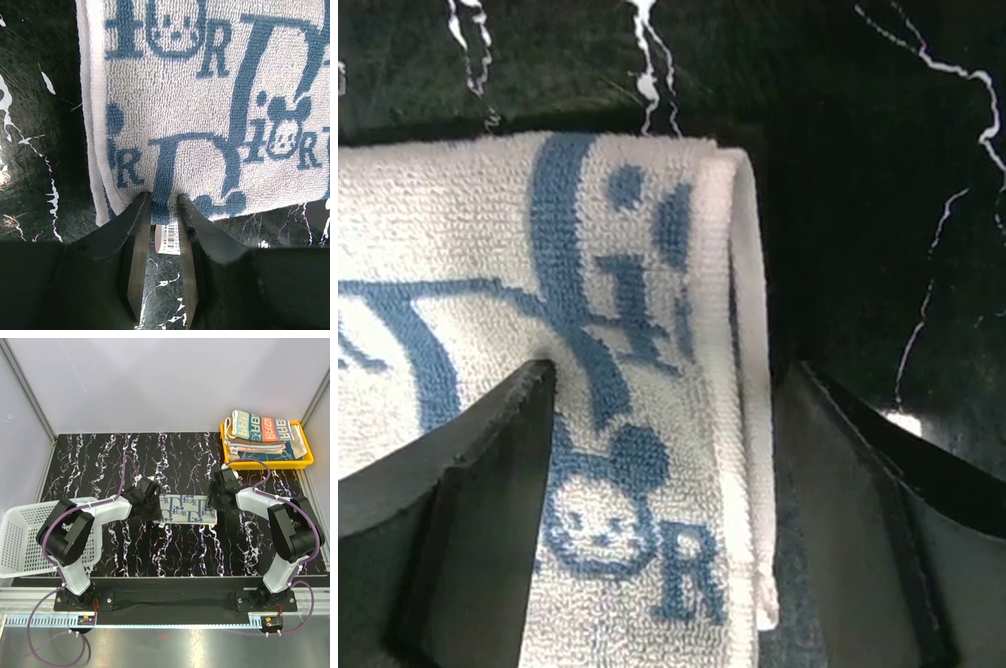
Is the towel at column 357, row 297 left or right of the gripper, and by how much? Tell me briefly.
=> It's 6.3cm left.
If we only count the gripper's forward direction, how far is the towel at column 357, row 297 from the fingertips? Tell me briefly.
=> About 1.1cm, forward only.
